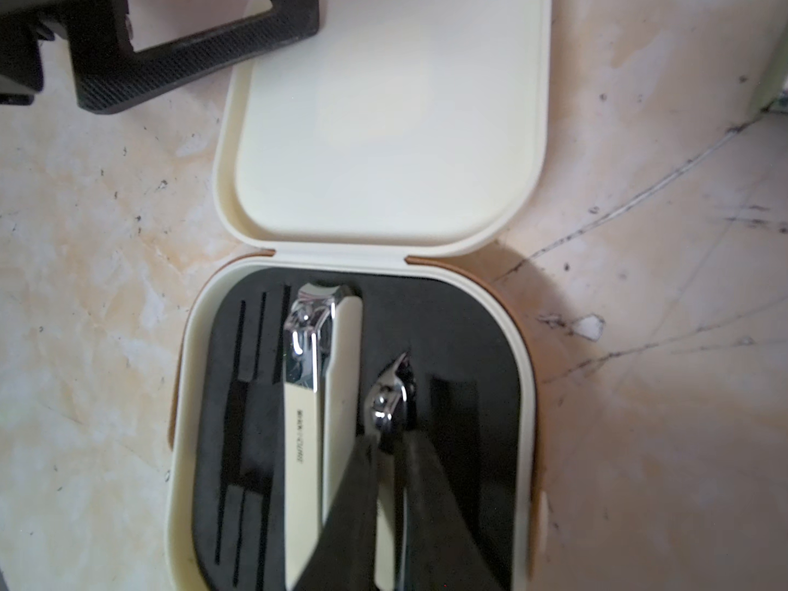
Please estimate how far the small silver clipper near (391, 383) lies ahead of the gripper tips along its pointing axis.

1.2 cm.

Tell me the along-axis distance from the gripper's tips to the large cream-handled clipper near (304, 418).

0.9 cm.

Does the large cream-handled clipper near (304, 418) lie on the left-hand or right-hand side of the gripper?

Left.

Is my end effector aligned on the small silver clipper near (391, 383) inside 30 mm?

Yes.

